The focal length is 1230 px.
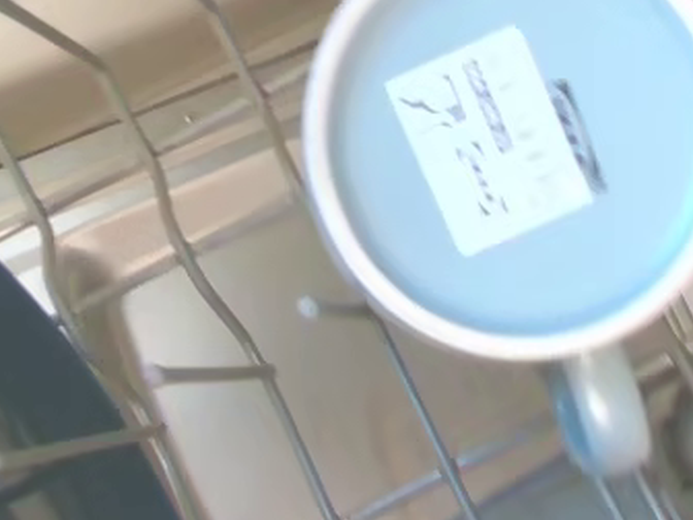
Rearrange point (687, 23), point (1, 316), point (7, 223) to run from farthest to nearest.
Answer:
point (7, 223)
point (1, 316)
point (687, 23)

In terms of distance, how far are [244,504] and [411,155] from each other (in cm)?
41.2

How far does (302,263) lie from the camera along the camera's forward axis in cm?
60.9

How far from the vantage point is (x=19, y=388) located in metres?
0.287

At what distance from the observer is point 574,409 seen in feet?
0.814

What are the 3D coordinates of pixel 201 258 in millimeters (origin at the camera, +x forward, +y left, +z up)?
(611, 70, 0)

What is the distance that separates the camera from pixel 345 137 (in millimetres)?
216

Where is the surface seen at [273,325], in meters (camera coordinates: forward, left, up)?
(0.607, 0.036, -0.032)

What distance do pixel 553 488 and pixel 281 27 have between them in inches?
16.73

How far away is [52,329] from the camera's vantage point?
0.989ft

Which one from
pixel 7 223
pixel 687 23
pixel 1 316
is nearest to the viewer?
pixel 687 23

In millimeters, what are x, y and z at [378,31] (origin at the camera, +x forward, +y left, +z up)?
(215, -6, 39)

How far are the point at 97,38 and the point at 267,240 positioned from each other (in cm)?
12.3

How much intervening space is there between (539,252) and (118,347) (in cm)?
41.4

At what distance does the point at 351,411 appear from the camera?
604mm

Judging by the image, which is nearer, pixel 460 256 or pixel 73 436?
pixel 460 256

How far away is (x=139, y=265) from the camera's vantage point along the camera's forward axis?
23.71 inches

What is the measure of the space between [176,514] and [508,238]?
0.135m

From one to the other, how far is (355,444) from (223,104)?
181 millimetres

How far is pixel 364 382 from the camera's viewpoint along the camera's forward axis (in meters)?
0.605

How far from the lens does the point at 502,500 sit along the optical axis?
0.334 meters

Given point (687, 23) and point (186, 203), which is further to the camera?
point (186, 203)
